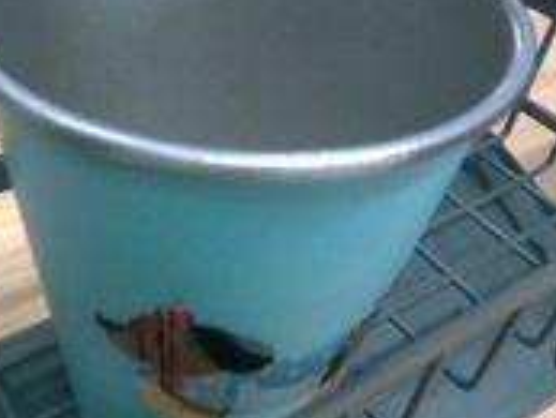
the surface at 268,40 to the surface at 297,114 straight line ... 1.7 cm
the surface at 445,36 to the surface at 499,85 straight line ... 3.2 cm
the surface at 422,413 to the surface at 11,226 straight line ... 17.2 cm
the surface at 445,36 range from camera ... 12.4 cm
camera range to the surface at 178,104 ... 15.6 cm
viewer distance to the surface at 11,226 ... 27.6 cm
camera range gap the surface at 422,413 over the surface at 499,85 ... 12.5 cm
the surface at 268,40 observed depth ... 14.9 cm
